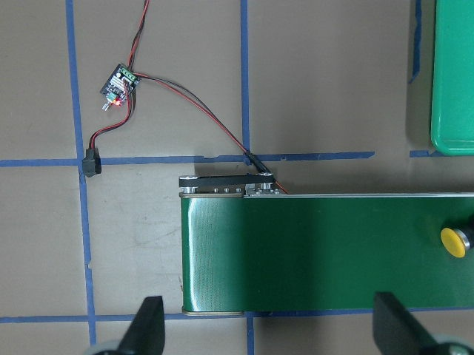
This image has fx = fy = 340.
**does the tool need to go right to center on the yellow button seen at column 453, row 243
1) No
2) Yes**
2

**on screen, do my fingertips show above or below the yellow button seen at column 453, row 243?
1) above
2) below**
2

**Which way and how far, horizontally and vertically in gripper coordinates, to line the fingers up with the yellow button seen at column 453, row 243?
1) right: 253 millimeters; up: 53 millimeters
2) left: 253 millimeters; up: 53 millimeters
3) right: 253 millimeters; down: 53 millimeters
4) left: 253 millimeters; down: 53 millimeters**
3

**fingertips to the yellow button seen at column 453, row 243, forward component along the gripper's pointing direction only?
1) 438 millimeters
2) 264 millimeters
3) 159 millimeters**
2

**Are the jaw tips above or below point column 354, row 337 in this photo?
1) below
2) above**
2

